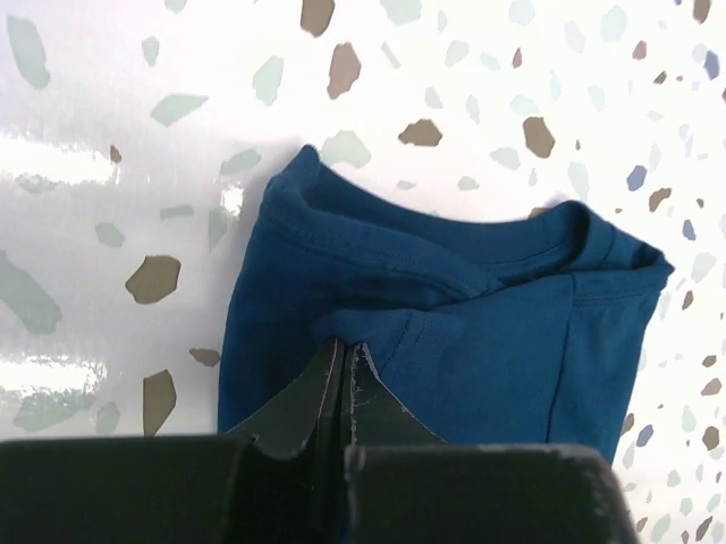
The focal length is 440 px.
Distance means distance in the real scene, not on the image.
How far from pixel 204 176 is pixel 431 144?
0.296 ft

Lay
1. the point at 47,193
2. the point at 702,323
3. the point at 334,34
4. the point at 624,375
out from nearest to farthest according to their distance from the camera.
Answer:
the point at 47,193 → the point at 334,34 → the point at 624,375 → the point at 702,323

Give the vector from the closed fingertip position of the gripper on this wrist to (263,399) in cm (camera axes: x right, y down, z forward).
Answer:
(-3.2, 2.2, 1.7)

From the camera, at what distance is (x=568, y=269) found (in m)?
0.218

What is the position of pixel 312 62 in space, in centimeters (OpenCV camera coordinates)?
(-2.1, -7.7, 16.0)

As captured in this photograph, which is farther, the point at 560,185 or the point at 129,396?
the point at 560,185

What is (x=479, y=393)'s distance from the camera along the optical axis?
21.0cm

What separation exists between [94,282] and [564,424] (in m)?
0.227

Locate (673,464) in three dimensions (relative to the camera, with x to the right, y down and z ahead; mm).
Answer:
(198, 123, 285)

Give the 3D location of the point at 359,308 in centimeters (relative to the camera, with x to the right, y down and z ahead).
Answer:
(-0.4, 1.3, 17.6)

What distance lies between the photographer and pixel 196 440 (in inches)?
1.32

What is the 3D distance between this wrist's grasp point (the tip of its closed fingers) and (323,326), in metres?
0.021

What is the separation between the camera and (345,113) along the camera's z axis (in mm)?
167

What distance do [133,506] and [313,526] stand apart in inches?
1.46

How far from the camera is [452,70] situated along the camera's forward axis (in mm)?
182

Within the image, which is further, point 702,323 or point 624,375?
point 702,323

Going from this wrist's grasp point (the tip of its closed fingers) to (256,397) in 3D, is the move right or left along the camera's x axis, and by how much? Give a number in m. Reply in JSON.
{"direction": "left", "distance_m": 0.034}

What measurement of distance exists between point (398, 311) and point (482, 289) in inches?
1.70

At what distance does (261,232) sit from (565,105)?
0.154 metres

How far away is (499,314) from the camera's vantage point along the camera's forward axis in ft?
0.672

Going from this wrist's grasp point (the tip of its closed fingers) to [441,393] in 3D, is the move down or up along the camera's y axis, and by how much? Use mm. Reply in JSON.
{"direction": "down", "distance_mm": 30}

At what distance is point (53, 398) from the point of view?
14.3 cm

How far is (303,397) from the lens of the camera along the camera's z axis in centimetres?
9.4

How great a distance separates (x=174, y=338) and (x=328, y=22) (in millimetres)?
127

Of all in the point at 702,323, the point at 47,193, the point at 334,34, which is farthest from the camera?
the point at 702,323

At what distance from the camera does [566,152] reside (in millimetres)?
212

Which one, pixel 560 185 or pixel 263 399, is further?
pixel 560 185
